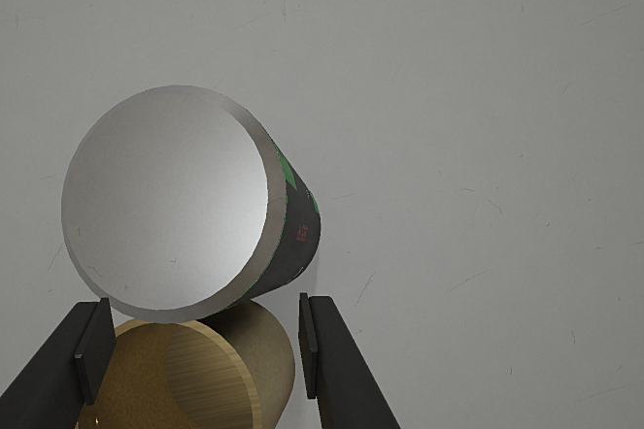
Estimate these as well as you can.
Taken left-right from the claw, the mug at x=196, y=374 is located 0.7 inches to the left.
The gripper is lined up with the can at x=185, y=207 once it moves 0.3 inches to the left and 0.5 inches up.
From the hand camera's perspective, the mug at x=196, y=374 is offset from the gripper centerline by 4.5 inches down.
